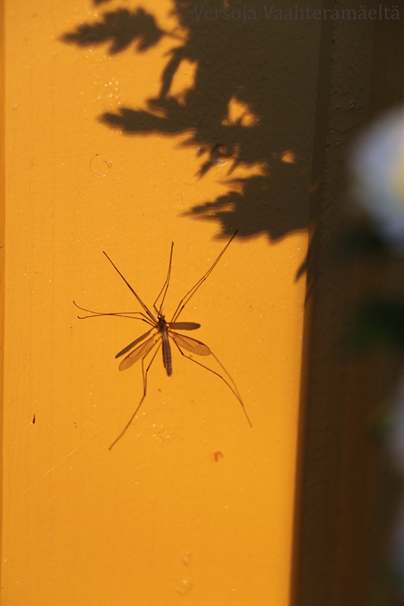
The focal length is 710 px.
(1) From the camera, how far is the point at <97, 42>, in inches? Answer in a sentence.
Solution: I'd say 6.8 inches.
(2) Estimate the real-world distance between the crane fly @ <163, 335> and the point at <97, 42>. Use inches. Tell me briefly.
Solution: Roughly 2.9 inches.
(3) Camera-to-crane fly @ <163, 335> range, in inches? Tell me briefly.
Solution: Close to 7.1 inches.
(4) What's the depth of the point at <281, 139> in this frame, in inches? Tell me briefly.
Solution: 7.0 inches.
